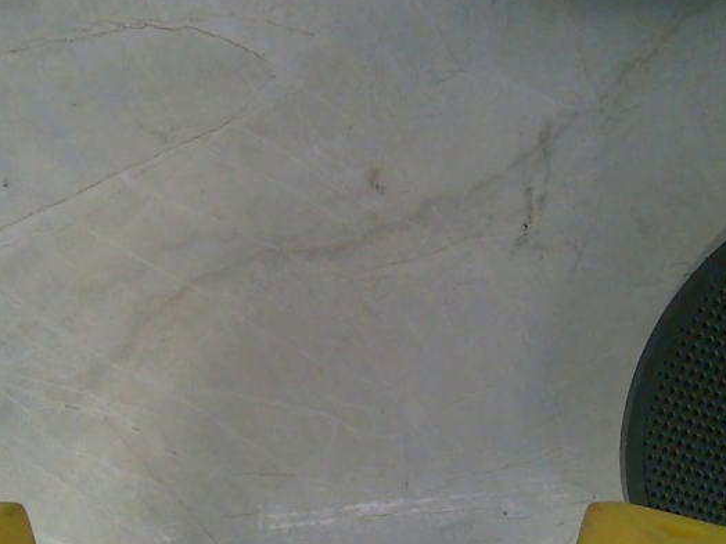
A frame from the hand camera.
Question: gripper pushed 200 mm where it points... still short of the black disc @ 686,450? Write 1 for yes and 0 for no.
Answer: 0

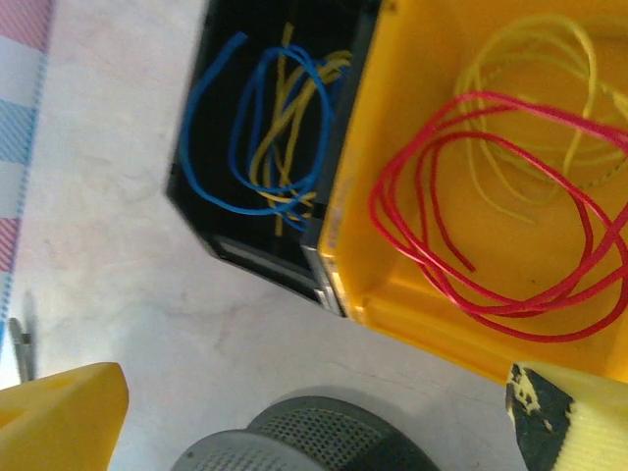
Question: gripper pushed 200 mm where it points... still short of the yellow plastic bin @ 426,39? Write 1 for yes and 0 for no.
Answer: 0

